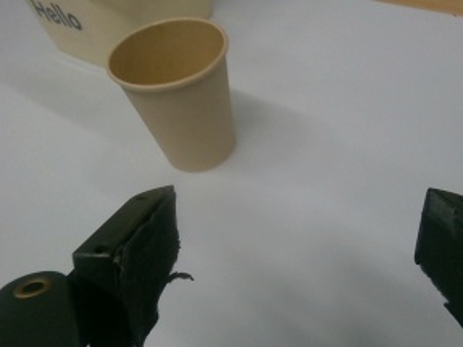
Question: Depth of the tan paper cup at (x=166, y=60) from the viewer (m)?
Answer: 0.243 m

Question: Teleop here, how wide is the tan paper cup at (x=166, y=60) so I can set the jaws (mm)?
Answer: 56 mm

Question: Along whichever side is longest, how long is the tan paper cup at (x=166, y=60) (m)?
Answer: 0.095 m

